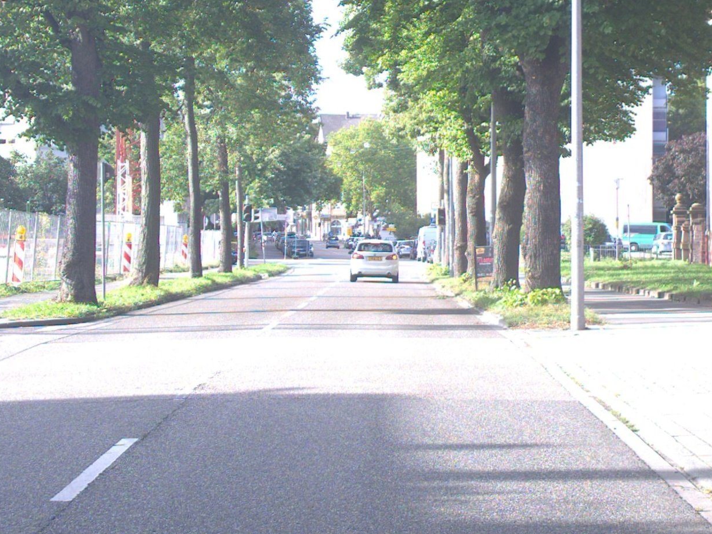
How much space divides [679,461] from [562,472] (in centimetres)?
95

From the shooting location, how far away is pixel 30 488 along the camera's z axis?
11092 millimetres

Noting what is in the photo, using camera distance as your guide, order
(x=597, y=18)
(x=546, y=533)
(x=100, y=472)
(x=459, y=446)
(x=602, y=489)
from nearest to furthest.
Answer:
1. (x=546, y=533)
2. (x=602, y=489)
3. (x=100, y=472)
4. (x=459, y=446)
5. (x=597, y=18)

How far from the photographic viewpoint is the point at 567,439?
13378mm

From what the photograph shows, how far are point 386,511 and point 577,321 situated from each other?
60.0 feet

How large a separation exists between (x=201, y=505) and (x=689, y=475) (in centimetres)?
304

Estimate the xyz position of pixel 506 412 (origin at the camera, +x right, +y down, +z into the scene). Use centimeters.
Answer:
(115, 110, 1517)

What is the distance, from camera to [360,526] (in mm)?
9656

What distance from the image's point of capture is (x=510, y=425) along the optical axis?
1423cm

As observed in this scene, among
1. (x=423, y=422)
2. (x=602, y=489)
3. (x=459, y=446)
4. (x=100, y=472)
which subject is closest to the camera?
(x=602, y=489)

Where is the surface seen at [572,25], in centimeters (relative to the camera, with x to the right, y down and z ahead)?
(348, -386, 3195)

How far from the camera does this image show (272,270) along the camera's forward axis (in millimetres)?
78466

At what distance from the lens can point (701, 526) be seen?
969cm

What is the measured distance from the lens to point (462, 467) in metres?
11.9

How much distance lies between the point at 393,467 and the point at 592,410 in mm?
3645

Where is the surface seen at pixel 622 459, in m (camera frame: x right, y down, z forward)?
(1.62, 1.16, 12.11)

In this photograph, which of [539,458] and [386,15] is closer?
[539,458]

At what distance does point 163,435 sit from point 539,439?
2.58 metres

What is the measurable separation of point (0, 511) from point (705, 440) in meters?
5.10

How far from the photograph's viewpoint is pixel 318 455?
1238 cm

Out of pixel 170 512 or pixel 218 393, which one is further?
pixel 218 393

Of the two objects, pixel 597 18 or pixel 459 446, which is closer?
pixel 459 446

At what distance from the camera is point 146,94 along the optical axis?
124 ft
